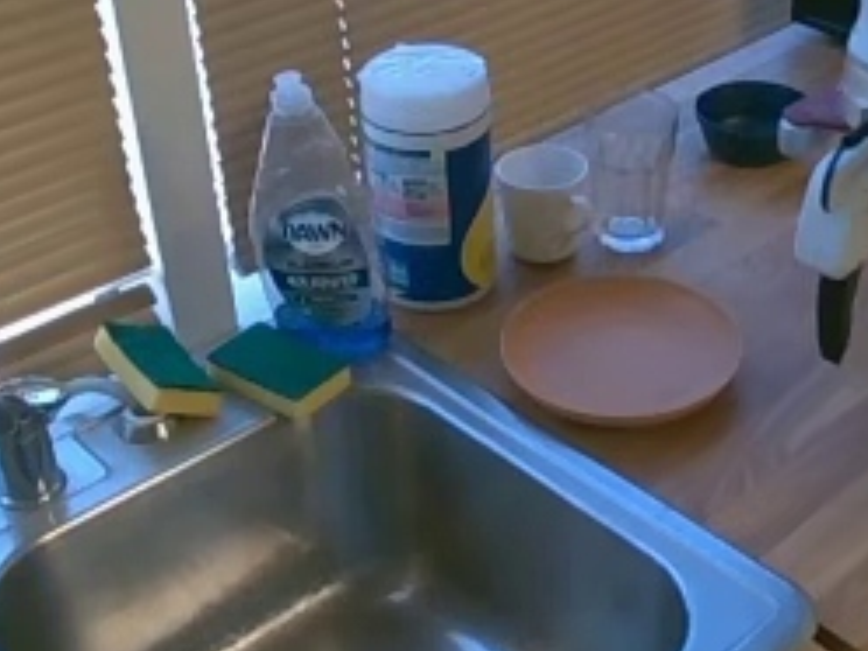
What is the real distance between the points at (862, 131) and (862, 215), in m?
0.055
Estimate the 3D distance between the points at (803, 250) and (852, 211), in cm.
4.4
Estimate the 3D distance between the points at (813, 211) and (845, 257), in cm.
3.7
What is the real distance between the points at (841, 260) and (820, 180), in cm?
5.9
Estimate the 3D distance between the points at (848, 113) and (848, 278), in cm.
11.1
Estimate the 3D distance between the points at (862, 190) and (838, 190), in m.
0.016
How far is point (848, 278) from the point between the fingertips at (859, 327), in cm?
9.9
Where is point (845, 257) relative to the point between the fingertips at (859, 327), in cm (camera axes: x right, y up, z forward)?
-3.8, 5.5, -12.8
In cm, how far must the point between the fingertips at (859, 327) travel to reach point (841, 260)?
14.6
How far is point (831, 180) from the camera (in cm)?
87.6
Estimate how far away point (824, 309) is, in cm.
97.5
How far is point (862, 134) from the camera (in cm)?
88.7
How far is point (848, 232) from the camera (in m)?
0.891
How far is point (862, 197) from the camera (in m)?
0.888
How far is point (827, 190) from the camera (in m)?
0.878
